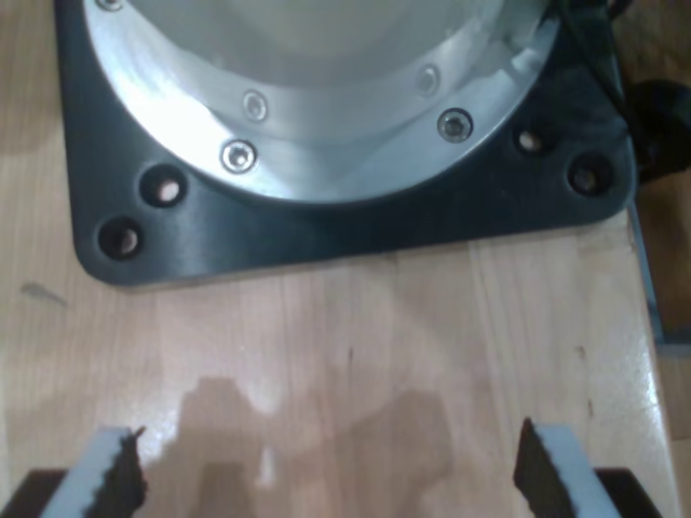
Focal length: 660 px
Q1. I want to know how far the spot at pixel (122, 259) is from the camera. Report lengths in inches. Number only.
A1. 6.7

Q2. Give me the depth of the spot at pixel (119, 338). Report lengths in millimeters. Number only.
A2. 173

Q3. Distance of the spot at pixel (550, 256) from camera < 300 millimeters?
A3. Yes

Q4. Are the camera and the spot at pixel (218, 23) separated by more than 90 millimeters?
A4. Yes

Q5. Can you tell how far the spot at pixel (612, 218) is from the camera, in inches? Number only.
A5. 6.8

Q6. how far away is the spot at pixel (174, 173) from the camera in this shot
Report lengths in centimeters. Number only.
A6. 17.5

